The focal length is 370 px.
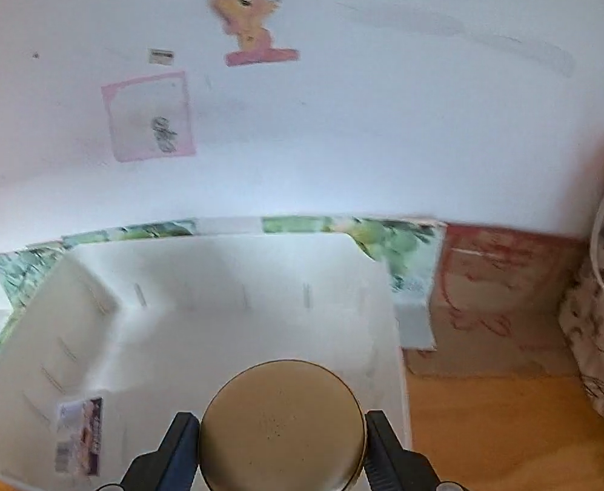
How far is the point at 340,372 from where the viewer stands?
30.4 cm

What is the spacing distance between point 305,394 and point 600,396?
0.324 meters

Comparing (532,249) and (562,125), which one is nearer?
(562,125)

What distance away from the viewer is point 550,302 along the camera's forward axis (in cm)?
34.5

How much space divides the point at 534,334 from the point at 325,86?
0.307m

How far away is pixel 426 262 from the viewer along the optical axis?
0.332m

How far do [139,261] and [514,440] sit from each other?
14.95 inches

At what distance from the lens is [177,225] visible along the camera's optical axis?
0.329m

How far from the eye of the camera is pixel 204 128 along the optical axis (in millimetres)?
278

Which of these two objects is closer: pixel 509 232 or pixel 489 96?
pixel 489 96

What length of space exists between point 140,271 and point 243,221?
124 mm

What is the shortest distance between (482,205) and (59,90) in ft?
1.223

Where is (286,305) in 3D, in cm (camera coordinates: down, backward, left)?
(5.9, -36.4, 1.5)

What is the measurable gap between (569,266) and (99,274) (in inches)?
19.56

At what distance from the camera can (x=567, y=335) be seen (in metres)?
0.316

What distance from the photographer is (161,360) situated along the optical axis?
322mm

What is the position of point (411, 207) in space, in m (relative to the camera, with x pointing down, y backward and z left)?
(-0.034, -0.306, -0.092)

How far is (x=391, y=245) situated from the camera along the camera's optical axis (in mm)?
323

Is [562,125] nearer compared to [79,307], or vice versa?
[562,125]

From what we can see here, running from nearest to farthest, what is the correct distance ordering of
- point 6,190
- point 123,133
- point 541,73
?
point 541,73, point 123,133, point 6,190

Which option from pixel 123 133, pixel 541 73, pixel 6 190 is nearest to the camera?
pixel 541 73

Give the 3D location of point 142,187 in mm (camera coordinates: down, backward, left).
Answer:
(-56, -307, 138)

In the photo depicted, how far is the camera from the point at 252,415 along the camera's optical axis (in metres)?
0.101
